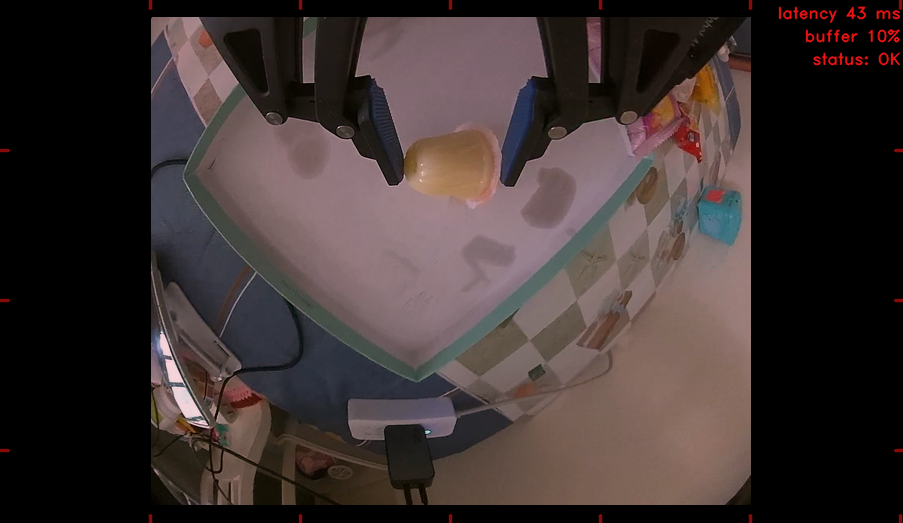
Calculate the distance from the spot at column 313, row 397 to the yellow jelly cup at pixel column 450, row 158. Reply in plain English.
The estimated distance from the yellow jelly cup at pixel column 450, row 158 to the spot at column 313, row 397 is 263 mm.

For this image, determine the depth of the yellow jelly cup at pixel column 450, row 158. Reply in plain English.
The yellow jelly cup at pixel column 450, row 158 is at a depth of 105 mm.

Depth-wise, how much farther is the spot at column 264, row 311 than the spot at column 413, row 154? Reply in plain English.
The depth of the spot at column 264, row 311 minus the depth of the spot at column 413, row 154 comes out to 51 mm.

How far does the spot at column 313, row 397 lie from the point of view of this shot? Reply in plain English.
Relative to the camera, the spot at column 313, row 397 sits at a depth of 209 mm.

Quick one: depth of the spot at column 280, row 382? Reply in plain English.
In camera coordinates, the spot at column 280, row 382 has a depth of 191 mm.

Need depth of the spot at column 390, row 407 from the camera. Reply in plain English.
From where the picture was taken, the spot at column 390, row 407 is about 226 mm away.

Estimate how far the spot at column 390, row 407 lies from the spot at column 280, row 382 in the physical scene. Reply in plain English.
The estimated distance from the spot at column 390, row 407 to the spot at column 280, row 382 is 119 mm.

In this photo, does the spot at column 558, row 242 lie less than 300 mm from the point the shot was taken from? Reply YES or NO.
YES

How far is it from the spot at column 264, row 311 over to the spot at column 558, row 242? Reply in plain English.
Measured in 3D, the distance from the spot at column 264, row 311 to the spot at column 558, row 242 is 247 mm.

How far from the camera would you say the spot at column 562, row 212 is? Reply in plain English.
The spot at column 562, row 212 appears at a camera distance of 189 mm.

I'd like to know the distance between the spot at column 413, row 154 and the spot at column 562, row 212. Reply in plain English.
The actual distance between the spot at column 413, row 154 and the spot at column 562, row 212 is close to 136 mm.

